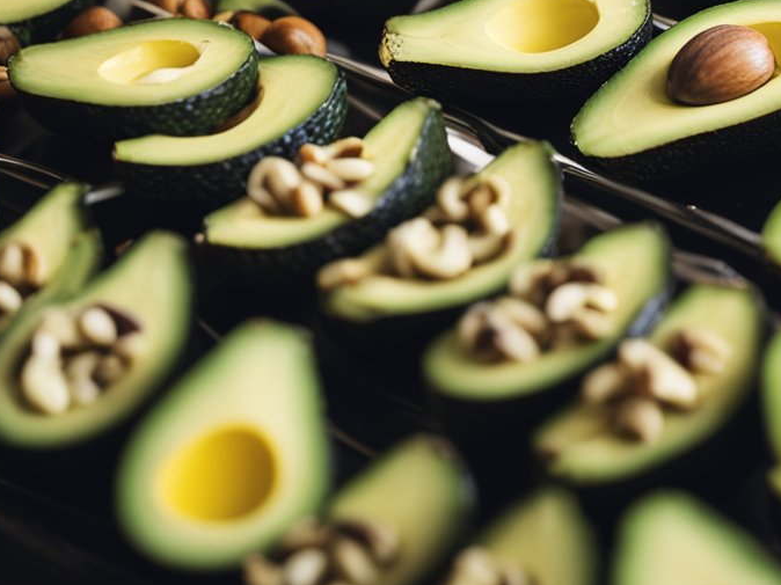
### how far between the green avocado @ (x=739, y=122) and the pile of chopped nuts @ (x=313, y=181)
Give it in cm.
14.3

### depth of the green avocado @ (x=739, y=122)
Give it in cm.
79.0

